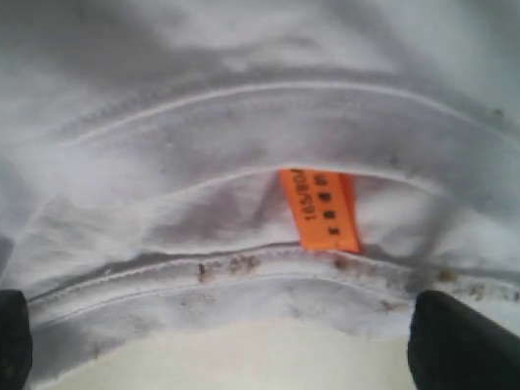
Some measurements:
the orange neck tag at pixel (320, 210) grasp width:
1.5 centimetres
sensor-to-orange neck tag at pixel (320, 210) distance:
11.9 centimetres
